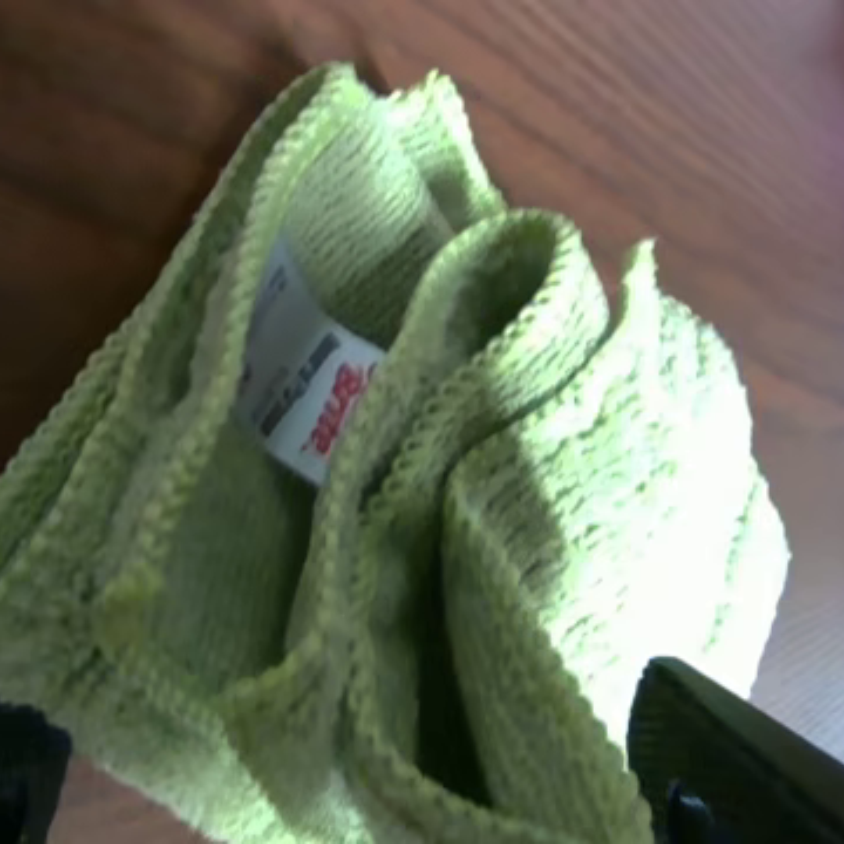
Operator: from the fingertips, is the white tag @ (308, 366) under 0.07 m away
Robot: Yes
